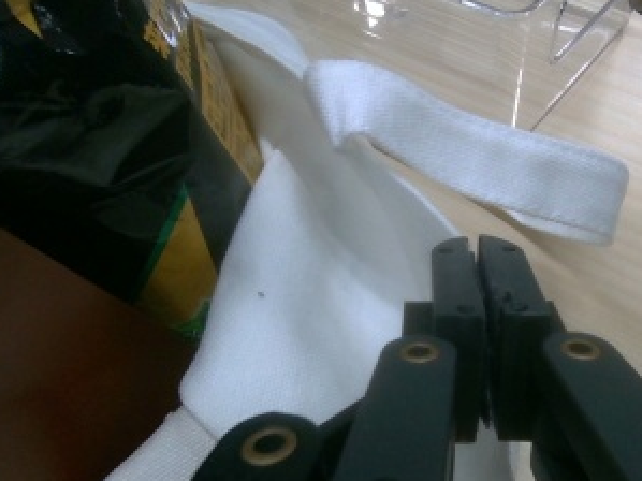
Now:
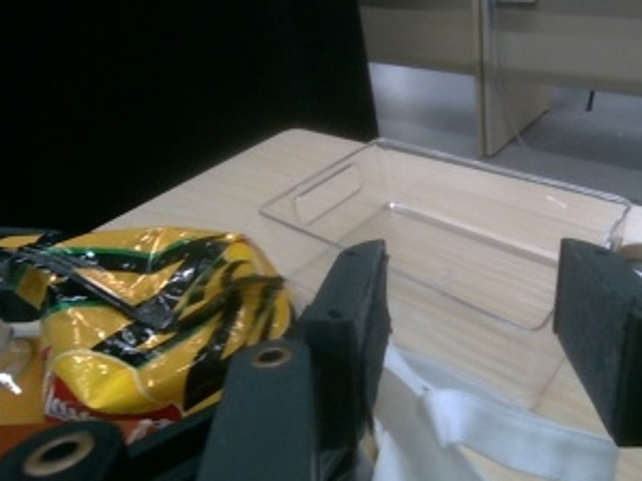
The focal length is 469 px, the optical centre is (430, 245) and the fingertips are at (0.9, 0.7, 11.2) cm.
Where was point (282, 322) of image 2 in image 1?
out of view
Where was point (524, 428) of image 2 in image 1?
[486, 136]
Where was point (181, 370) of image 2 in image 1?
out of view
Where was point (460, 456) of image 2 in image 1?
[370, 161]
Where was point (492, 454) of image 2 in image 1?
[426, 167]
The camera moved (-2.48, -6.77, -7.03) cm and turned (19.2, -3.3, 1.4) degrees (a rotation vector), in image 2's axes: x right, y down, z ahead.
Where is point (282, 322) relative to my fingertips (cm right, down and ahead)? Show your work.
In image 1: out of view, so can't triangulate
Depth by eye ≈ 15.2 cm
Right of the camera = (x − centre x) × depth ÷ focal length = (282 − 430) × 15.2 ÷ 469 = -4.8 cm
Down from the camera = (y − centre y) × depth ÷ focal length = (322 − 245) × 15.2 ÷ 469 = 2.5 cm
From the fingertips = (right, down, depth) − fingertips = (-4.8, 2.5, 15.2) − (0.9, 0.7, 11.2) = (-5.7, 1.8, 4.0) cm
Would the fingertips close on that exact spot? no
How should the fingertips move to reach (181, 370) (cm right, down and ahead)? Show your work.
In image 1: out of view, so can't triangulate
Depth by eye ≈ 14.1 cm
Right of the camera = (x − centre x) × depth ÷ focal length = (181 − 430) × 14.1 ÷ 469 = -7.5 cm
Down from the camera = (y − centre y) × depth ÷ focal length = (370 − 245) × 14.1 ÷ 469 = 3.8 cm
From the fingertips = (right, down, depth) − fingertips = (-7.5, 3.8, 14.1) − (0.9, 0.7, 11.2) = (-8.4, 3.1, 2.9) cm
Would the fingertips close on that exact spot? no
